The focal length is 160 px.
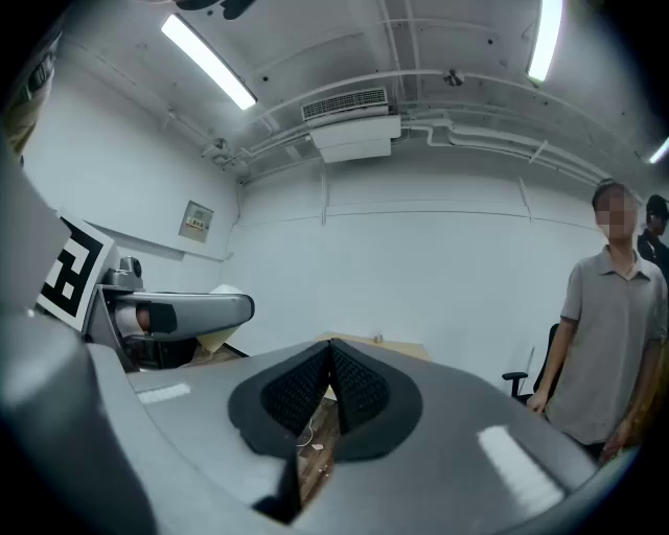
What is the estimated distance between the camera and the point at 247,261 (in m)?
2.29

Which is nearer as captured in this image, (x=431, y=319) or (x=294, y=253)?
(x=431, y=319)

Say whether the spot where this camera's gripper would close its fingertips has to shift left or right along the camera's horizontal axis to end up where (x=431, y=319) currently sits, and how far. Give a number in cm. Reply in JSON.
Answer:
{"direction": "right", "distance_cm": 92.9}

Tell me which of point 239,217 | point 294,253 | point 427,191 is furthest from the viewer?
point 239,217

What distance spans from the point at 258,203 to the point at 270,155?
0.82 meters

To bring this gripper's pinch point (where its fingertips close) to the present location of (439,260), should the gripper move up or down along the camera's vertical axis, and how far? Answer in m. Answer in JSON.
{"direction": "up", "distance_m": 0.091}

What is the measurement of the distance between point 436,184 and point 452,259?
2.942ft

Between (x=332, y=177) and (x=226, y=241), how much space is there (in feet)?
6.83

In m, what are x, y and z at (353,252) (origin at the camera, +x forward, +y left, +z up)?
(1.724, -0.219, 0.135)

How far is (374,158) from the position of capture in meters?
1.87

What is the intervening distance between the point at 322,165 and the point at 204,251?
2232mm

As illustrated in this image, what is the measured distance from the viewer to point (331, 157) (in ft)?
5.72

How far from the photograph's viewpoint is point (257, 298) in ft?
6.83

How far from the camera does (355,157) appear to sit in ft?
5.58

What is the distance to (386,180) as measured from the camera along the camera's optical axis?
1.76 meters

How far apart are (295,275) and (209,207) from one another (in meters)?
1.86

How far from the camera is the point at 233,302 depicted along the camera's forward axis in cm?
21.1

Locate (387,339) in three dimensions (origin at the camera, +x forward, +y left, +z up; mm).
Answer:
(1425, -523, -732)

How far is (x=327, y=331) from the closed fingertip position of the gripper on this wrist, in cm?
168.7

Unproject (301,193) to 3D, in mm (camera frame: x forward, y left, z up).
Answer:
(2165, 470, 1030)

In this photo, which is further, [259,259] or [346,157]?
[259,259]

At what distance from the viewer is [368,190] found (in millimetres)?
1812

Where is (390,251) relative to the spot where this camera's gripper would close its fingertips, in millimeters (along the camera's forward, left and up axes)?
(1480, -594, 191)

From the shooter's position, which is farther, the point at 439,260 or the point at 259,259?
the point at 259,259

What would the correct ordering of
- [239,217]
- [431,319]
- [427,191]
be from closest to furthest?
[431,319], [427,191], [239,217]

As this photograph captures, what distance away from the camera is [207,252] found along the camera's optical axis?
7.062 ft

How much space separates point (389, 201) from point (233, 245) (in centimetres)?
252.8
